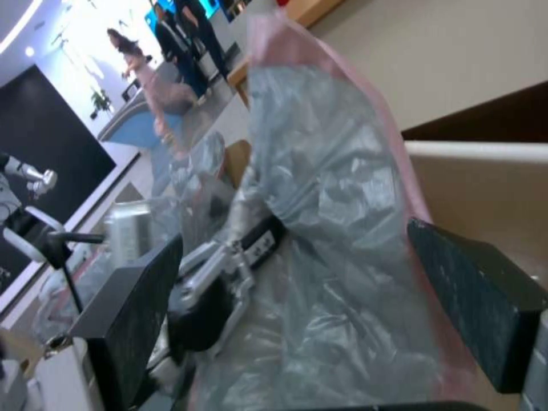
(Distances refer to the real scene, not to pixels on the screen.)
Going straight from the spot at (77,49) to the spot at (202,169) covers 575.7 centimetres.
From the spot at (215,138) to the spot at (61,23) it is 579.0 centimetres.
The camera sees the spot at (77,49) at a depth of 519.4 centimetres.
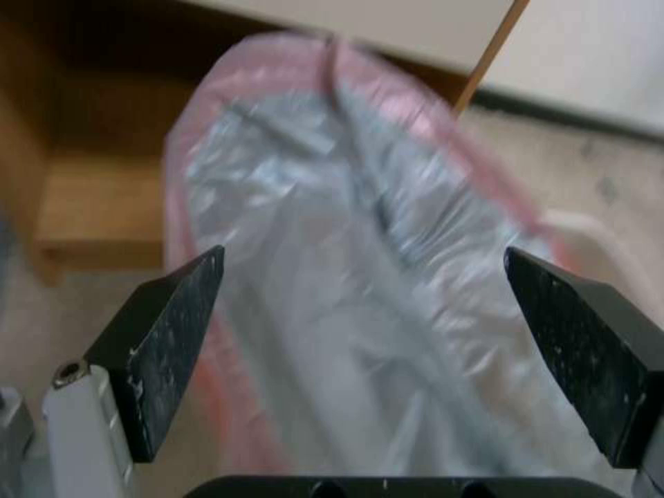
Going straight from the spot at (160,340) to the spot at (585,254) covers 95.6 centimetres.
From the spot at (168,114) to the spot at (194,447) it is 29.9 centimetres.
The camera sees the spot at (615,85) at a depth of 94.7 centimetres.
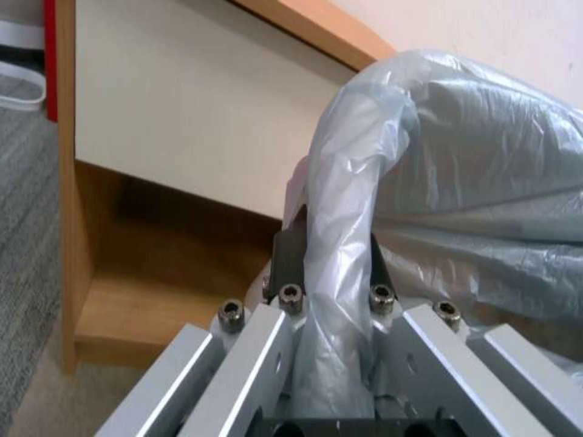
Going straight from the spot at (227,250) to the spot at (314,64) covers 39.3 centimetres.
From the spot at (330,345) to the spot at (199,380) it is 3.8 centimetres.
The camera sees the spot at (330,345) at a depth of 9.0 centimetres.
